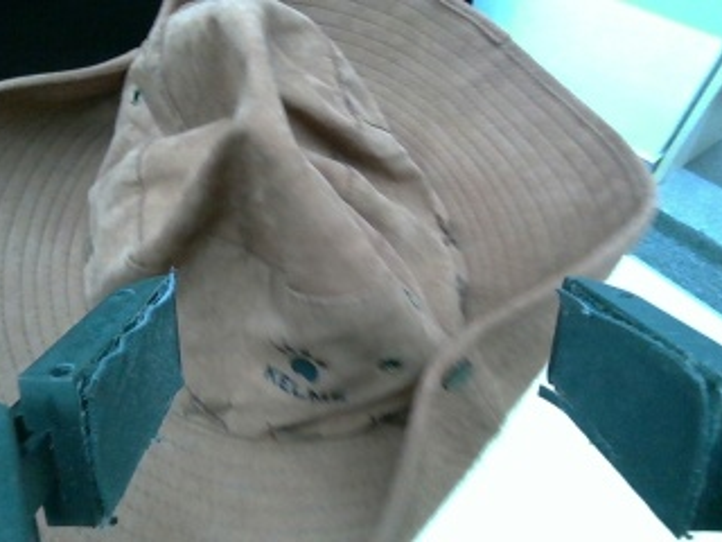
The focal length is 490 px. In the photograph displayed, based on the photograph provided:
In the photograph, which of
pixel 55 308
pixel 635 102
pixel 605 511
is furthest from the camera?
pixel 635 102

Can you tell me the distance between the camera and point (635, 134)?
58.67 inches

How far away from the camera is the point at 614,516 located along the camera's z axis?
0.366m

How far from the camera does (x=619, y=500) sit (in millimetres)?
373

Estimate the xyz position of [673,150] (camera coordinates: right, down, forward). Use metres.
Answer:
(0.880, -0.342, 1.455)

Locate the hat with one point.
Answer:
(296, 226)

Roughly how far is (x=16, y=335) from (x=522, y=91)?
0.974ft

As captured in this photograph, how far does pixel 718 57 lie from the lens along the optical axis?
1.264 m

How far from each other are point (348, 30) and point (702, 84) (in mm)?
1373

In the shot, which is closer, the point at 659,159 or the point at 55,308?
the point at 55,308

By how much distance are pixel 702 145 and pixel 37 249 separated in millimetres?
1873

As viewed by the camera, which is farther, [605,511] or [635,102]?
[635,102]

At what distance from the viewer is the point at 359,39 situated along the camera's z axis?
12.08 inches

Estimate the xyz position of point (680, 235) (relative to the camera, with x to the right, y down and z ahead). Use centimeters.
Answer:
(92.0, -10.1, 149.1)

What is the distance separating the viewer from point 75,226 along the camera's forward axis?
252mm

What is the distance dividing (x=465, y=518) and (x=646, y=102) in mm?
1428

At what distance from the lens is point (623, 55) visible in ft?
4.501

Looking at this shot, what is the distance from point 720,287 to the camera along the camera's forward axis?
137.6 cm
